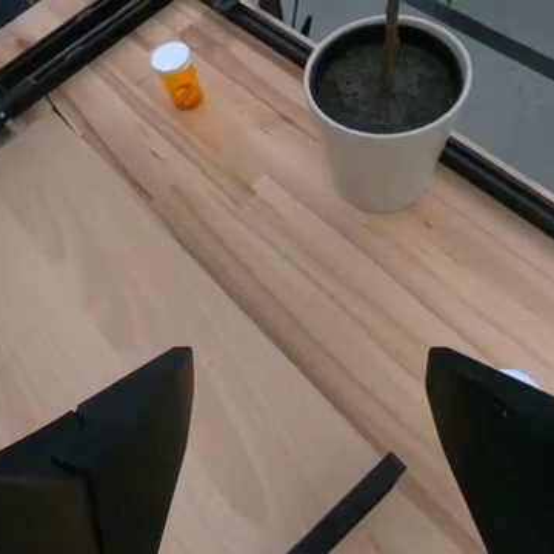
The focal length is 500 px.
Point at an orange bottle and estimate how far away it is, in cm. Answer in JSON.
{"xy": [171, 56], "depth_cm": 55.9}
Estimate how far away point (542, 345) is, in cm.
42.7
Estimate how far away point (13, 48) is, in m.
0.726
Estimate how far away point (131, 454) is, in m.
0.070
